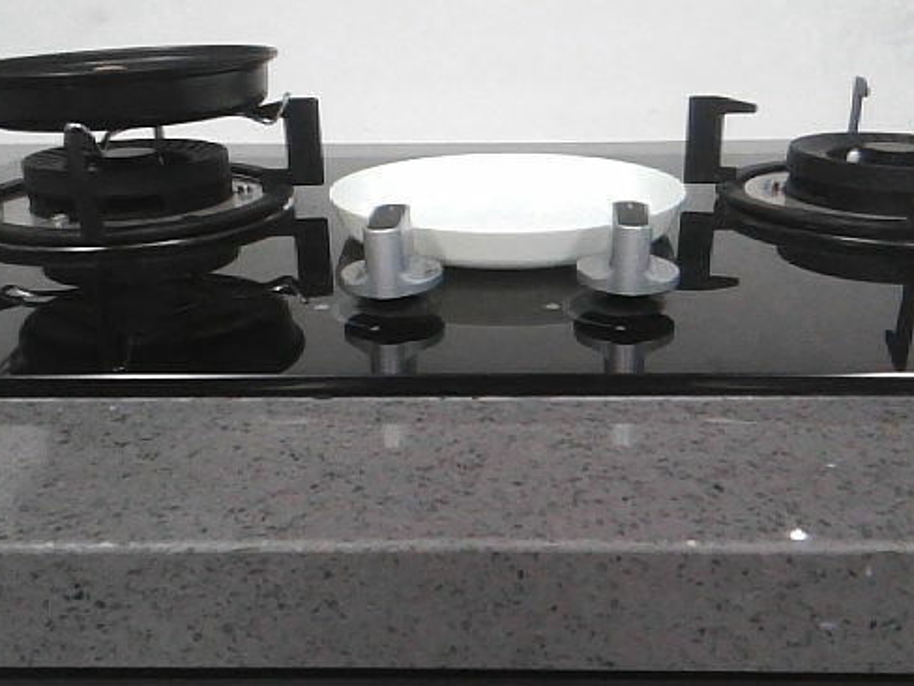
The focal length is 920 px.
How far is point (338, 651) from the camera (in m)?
0.245
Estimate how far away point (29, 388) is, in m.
0.314
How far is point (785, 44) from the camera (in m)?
0.757
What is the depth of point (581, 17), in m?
0.748
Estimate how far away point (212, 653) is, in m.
0.247
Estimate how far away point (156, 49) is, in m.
0.769
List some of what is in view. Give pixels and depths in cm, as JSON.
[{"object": "black frying pan", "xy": [212, 85], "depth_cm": 46.1}, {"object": "white round plate", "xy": [504, 210], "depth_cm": 27.1}, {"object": "black glass gas cooktop", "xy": [619, 319], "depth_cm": 35.6}]
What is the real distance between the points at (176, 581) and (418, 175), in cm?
36.0
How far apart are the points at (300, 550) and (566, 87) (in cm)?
61.6
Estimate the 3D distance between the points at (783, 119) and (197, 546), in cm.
68.4
